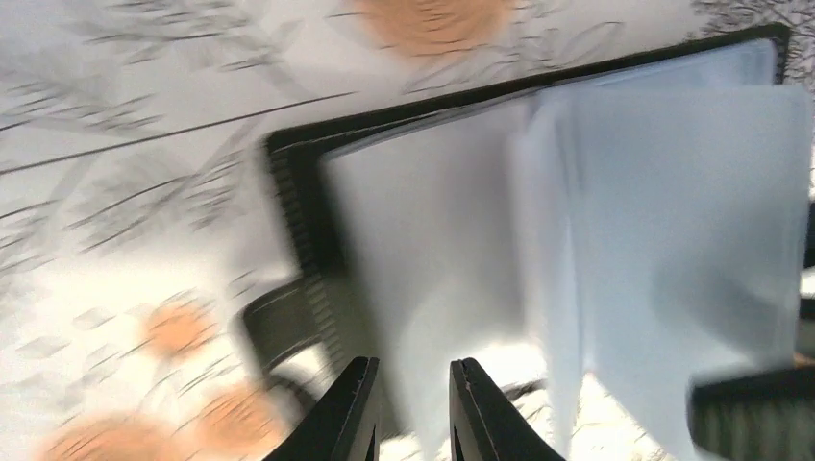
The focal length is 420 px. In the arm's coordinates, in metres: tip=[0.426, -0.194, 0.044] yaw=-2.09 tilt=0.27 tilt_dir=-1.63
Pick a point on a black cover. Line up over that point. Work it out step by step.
Black cover: at (298, 146)
Where the gripper would land: (389, 306)
Offset right in the picture ≈ -0.022 m
Offset up in the picture ≈ 0.049 m
Picture right, in the arm's axes = (cos(yaw), sin(yaw)) = (cos(-2.09), sin(-2.09)) = (-0.496, -0.868)
Picture up, in the arm's axes = (-sin(yaw), cos(yaw)) = (0.868, -0.496)
Move = offset right × picture right + offset up × picture up = -0.022 × (-0.496, -0.868) + 0.049 × (0.868, -0.496) = (0.053, -0.005) m
Target = tip + move = (0.426, -0.194) + (0.053, -0.005) = (0.479, -0.199) m
Distance to move = √(0.053² + (-0.005)²) = 0.053 m
Lined up before moving (within 0.02 m)? 0.053 ≥ 0.02, so no
